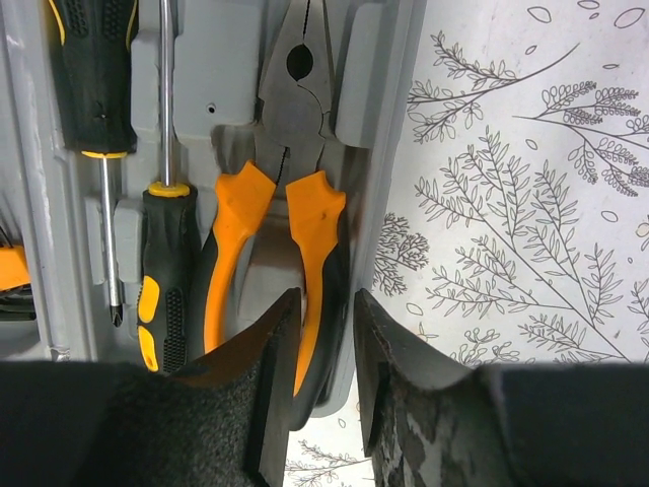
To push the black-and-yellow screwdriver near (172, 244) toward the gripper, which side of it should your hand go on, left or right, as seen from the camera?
Left.
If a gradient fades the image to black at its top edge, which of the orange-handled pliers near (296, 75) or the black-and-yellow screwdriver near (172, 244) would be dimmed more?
The orange-handled pliers.
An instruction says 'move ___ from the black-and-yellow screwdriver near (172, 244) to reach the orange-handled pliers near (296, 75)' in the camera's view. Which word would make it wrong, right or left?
Left.
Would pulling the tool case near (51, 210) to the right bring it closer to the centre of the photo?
Yes.
